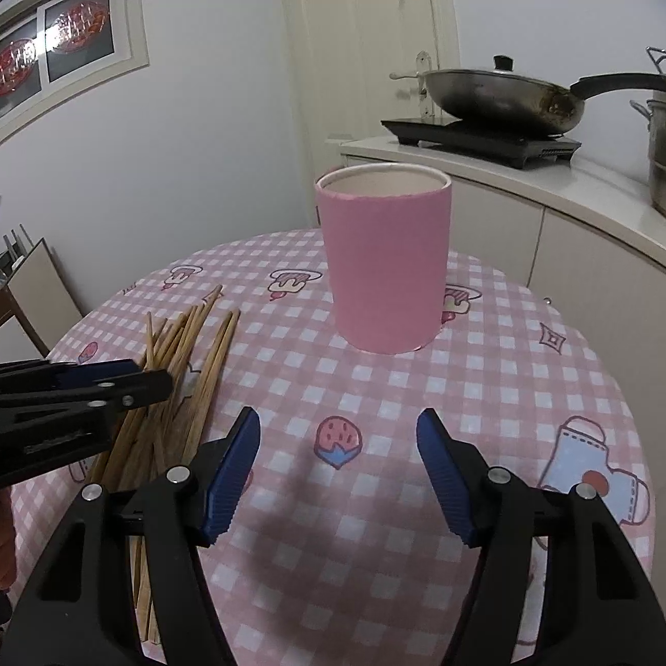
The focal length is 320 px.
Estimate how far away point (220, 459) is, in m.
0.081
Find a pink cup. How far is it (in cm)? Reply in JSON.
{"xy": [384, 216], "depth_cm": 14.7}
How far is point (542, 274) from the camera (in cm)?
33.0
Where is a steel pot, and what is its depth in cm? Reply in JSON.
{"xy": [536, 107], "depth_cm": 31.4}
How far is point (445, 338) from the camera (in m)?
0.216
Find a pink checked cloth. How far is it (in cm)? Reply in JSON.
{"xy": [339, 563], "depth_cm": 11.7}
